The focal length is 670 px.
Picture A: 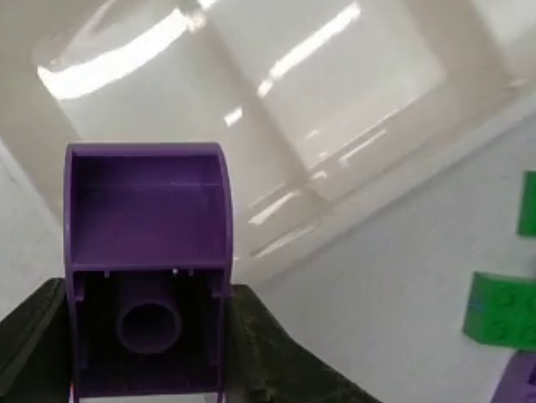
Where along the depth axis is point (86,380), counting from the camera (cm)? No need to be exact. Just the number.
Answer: 14
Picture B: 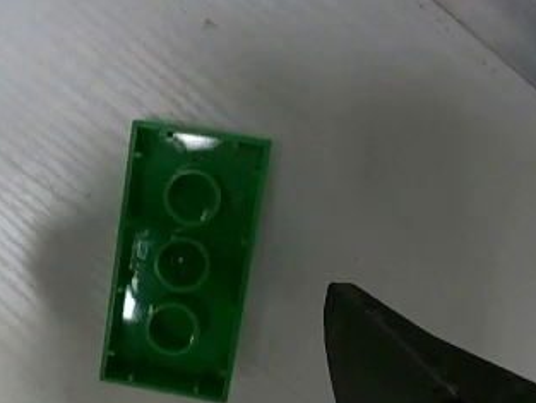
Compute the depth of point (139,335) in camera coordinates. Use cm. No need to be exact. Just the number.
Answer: 17
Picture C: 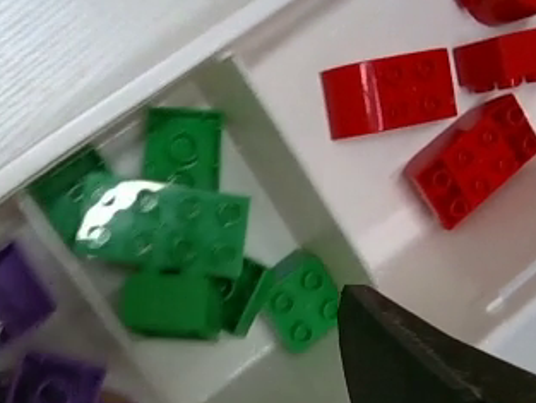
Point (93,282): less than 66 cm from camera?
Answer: yes
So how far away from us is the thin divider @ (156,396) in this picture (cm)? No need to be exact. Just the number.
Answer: 29
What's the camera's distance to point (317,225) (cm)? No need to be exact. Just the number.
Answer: 27
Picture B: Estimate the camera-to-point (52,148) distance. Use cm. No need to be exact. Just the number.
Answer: 16
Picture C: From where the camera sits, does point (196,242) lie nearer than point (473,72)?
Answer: yes
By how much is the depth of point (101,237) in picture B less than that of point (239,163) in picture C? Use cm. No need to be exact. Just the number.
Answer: 13
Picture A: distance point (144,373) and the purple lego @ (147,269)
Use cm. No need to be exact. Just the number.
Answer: 3
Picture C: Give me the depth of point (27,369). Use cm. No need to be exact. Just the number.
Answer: 23
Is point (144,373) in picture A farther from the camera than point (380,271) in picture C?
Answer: no
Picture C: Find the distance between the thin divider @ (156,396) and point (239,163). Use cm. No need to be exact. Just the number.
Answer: 11
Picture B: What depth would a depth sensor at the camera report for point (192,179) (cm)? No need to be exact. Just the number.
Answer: 16
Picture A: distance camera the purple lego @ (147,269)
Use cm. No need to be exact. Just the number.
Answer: 13
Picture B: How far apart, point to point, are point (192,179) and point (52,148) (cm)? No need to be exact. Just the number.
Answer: 4
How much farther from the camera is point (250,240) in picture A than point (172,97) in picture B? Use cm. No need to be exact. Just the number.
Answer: 16
